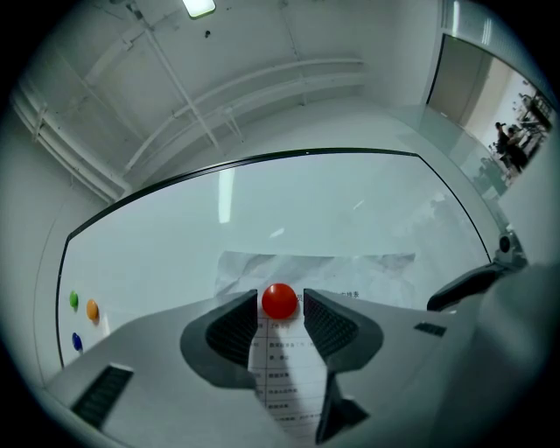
Input: Point to any magnet, then give the depth in meters.
Output: <278, 301>, 0.097 m
